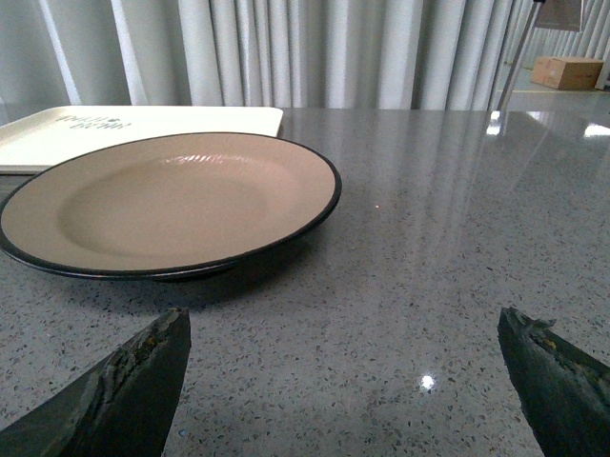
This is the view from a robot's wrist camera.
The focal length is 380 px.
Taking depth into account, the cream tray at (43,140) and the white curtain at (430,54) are 61.2 cm apart.
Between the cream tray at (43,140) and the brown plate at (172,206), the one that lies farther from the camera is the cream tray.
